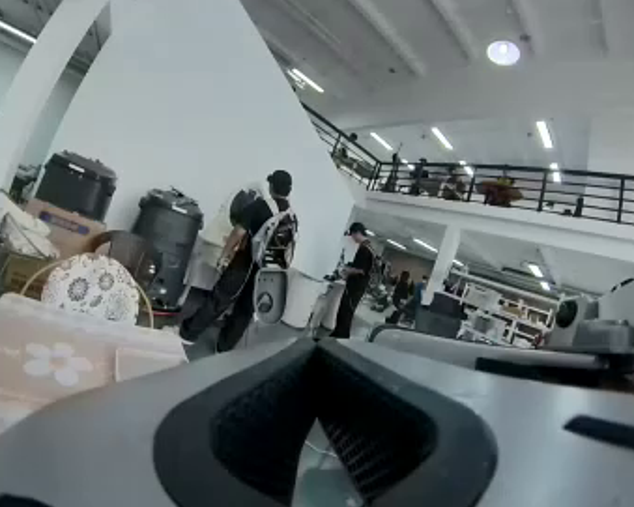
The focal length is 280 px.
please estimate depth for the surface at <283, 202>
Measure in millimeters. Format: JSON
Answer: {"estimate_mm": 2117}
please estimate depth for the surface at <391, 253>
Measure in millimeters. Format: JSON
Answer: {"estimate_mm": 8673}
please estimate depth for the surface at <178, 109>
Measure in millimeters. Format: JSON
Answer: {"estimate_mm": 2505}
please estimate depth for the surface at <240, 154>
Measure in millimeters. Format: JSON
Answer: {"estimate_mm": 3066}
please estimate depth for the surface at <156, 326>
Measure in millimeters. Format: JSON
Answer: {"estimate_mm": 2101}
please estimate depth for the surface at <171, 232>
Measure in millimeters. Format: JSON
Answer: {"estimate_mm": 2176}
